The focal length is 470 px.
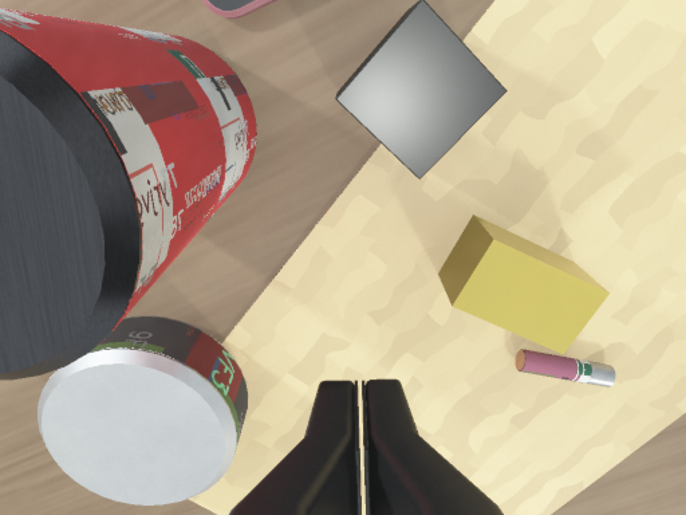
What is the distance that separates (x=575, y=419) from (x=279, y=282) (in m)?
0.16

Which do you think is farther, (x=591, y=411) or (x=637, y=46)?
(x=591, y=411)

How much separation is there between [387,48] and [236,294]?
12.5cm

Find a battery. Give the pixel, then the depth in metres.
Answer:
(564, 368), 0.217 metres

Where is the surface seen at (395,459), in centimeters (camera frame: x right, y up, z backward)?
(1.0, -3.8, -8.9)

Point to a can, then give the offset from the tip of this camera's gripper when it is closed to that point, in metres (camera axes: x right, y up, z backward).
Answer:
(103, 175), offset (-0.042, 0.053, 0.044)

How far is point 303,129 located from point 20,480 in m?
0.25

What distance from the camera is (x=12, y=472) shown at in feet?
0.85

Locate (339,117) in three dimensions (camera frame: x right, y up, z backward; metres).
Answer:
(-0.001, 0.055, -0.186)

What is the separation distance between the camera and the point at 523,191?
7.69 inches

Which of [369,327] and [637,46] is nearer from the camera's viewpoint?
[637,46]

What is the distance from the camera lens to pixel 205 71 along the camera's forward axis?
142mm

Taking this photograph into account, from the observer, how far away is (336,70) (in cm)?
18.0

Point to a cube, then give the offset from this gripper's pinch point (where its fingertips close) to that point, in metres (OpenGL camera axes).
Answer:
[420, 90], offset (0.019, 0.092, -0.027)

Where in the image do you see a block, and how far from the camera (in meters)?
[520,286], 0.178 meters

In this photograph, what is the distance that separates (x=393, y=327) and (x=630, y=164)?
120 millimetres

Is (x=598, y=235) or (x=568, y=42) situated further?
(x=598, y=235)

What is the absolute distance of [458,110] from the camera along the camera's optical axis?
0.484 feet

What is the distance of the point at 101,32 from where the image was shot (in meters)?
0.10

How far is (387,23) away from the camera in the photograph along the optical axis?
0.569 feet

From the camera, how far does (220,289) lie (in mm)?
215
